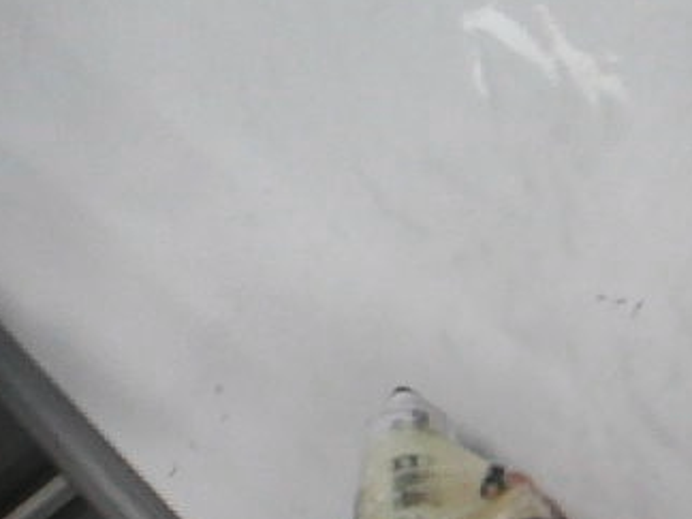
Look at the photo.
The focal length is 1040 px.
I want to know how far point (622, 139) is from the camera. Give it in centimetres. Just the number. 20.9
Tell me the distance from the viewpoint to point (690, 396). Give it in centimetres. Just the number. 20.0
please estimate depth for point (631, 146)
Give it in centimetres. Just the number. 20.7
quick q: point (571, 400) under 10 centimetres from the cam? no
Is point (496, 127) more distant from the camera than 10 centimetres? yes
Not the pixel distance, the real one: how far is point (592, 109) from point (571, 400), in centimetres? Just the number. 6.1
